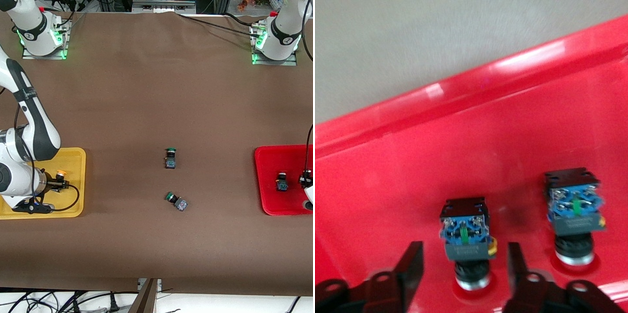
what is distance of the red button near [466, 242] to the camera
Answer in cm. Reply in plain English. In camera coordinates, the red button near [466, 242] has a depth of 17.9 cm.
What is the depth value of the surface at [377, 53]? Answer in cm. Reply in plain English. The range from the camera to the surface at [377, 53] is 17.3 cm.
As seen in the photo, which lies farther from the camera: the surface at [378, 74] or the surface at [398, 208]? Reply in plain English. In terms of distance to the camera, between the surface at [378, 74] and the surface at [398, 208] the larger belongs to the surface at [398, 208].
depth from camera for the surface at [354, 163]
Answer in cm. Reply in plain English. Along the camera's viewing axis, the surface at [354, 163] is 19.9 cm out.
